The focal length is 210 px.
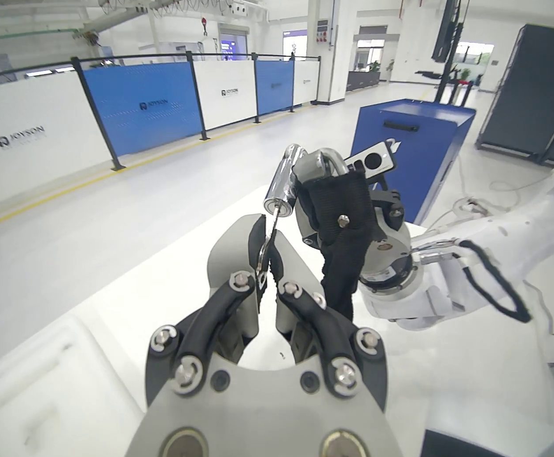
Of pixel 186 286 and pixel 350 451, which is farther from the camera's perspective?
pixel 186 286

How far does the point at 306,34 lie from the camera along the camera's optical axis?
15.739ft

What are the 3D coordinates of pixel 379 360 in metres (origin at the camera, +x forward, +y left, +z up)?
(0.067, -0.033, -0.043)

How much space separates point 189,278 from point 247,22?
6411mm

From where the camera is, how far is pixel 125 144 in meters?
2.46

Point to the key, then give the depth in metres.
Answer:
(266, 241), 0.124 metres

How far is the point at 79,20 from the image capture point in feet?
9.23

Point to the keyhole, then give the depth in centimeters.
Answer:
(277,210), 14.0 centimeters

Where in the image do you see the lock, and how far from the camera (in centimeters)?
[282,185], 13.8 centimeters

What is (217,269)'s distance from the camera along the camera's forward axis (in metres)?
0.10

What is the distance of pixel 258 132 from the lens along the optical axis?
3770 mm

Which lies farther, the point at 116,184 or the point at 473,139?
the point at 473,139

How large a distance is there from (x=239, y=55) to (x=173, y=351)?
15.234ft

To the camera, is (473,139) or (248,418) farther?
(473,139)

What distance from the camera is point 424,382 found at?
30.1cm

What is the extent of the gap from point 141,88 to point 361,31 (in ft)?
19.66

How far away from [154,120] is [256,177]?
5.475 ft

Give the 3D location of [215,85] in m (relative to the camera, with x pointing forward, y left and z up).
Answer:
(3.323, 0.994, 2.323)

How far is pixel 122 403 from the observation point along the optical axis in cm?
23.7

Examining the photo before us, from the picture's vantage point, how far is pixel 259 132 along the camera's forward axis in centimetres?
372.6
